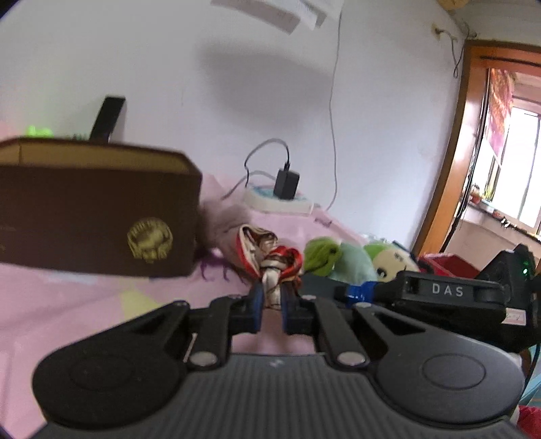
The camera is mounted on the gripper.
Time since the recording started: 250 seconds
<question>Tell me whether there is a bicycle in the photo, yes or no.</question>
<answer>No, there isn't one.</answer>
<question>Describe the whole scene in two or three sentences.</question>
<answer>A dark gripper reaches in from the bottom of the view over a table with a pale pink covering. A large dark brown box stands on the left, and a cluster of colourful soft-looking items sits beyond the gripper, with a small black device on a light base behind them. In the background are a plain pale wall and, on the right, a wooden frame with a bright window beyond it.</answer>
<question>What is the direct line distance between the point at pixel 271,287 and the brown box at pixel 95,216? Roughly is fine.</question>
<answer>16 centimeters</answer>
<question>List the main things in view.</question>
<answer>Gripper, brown box, colourful soft-looking items, small black device, cables, table, wall, wooden frame, window</answer>
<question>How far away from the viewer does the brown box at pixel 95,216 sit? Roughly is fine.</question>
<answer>17 centimeters</answer>
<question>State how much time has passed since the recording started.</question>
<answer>250 seconds</answer>
